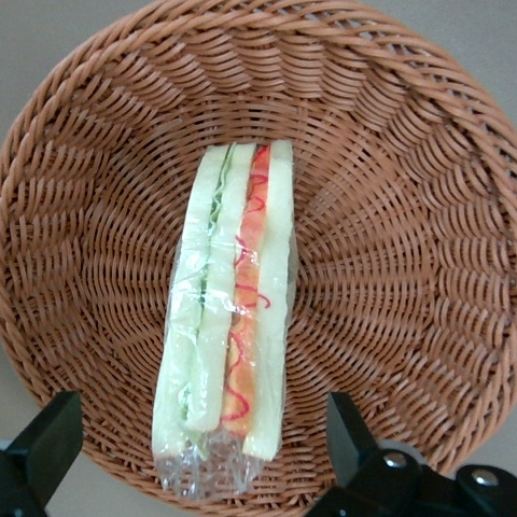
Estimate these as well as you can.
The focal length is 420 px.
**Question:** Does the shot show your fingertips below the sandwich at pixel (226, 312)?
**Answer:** Yes.

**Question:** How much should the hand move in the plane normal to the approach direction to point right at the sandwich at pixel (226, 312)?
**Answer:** 0.007 m right / 0.031 m up.

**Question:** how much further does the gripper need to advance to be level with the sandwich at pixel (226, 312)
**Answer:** About 0.012 m.

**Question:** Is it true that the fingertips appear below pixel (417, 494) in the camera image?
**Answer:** No.

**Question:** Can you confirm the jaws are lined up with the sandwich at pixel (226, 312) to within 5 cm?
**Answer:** Yes

